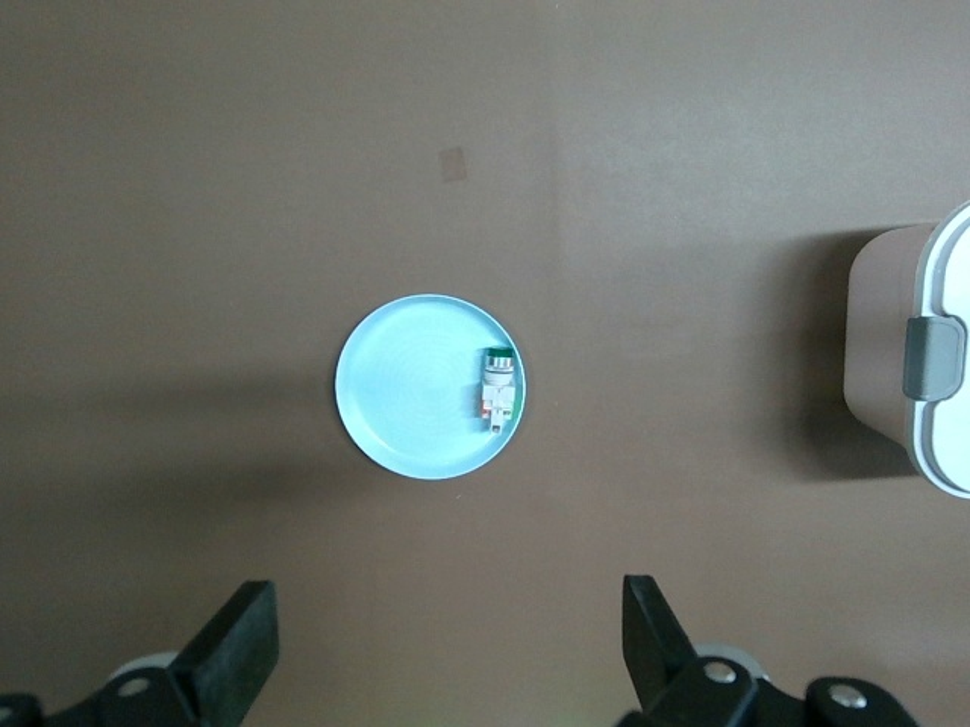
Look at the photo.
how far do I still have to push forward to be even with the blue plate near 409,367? 422 mm.
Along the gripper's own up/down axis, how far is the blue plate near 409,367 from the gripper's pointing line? Up by 28 mm.
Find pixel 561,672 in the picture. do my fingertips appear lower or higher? Higher.
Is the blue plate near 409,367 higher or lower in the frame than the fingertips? Higher.
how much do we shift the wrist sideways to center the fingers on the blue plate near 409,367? Left by 70 mm.
